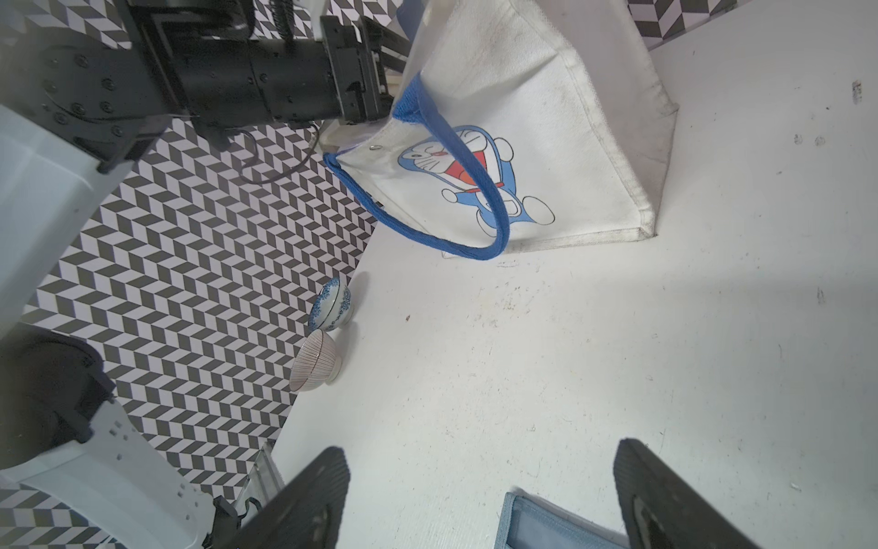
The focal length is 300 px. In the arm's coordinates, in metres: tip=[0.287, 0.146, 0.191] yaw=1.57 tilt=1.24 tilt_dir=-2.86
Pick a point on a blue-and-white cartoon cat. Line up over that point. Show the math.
Blue-and-white cartoon cat: pixel (428, 157)
Going straight down, the gripper lands at: (641, 511)
Offset right in the picture ≈ -0.061 m
Offset up in the picture ≈ 0.252 m
Picture right, in the arm's axes = (cos(yaw), sin(yaw)) = (cos(1.57), sin(1.57)) = (0.001, 1.000)
Picture up, in the arm's axes = (-sin(yaw), cos(yaw)) = (-1.000, 0.001)
Move = offset right × picture right + offset up × picture up = -0.061 × (0.001, 1.000) + 0.252 × (-1.000, 0.001) = (-0.252, -0.061) m
Goal = tip + move = (0.287, 0.146) + (-0.252, -0.061) = (0.035, 0.085) m
Distance to move = √((-0.252)² + (-0.061)²) = 0.259 m
Lined up before moving (within 0.02 m)? 0.259 ≥ 0.02, so no
